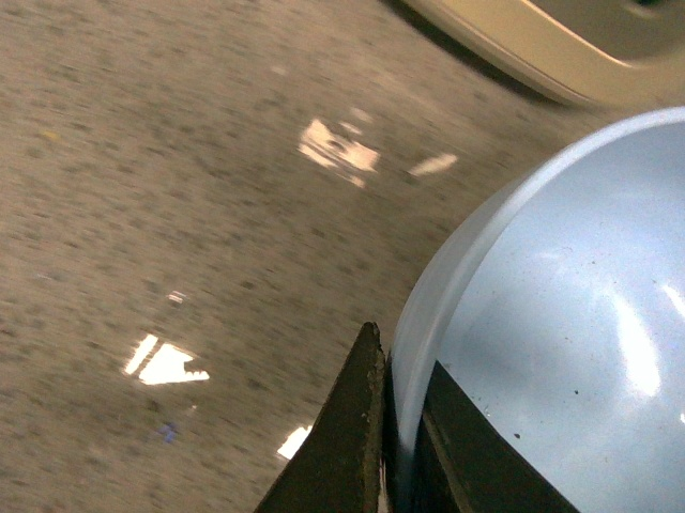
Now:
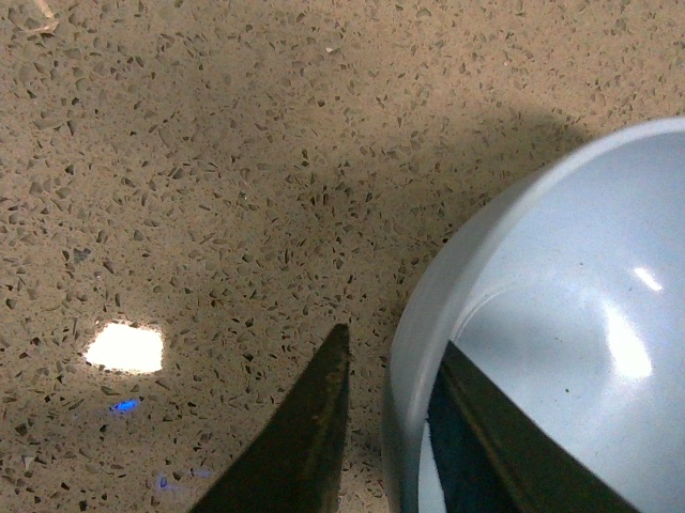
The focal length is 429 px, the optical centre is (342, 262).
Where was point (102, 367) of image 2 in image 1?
out of view
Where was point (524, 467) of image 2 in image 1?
on the gripper
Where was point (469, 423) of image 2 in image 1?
on the gripper
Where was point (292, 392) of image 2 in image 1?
on the gripper
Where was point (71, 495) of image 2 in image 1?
out of view
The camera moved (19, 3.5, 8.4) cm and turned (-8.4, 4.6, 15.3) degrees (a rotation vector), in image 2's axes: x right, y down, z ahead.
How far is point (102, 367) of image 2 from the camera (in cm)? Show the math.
Same point in image 1: out of view, so can't triangulate
Estimated depth: about 10.5 cm
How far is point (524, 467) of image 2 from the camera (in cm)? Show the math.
Same point in image 1: it moves with the camera, so can't triangulate
Estimated depth: about 6.0 cm
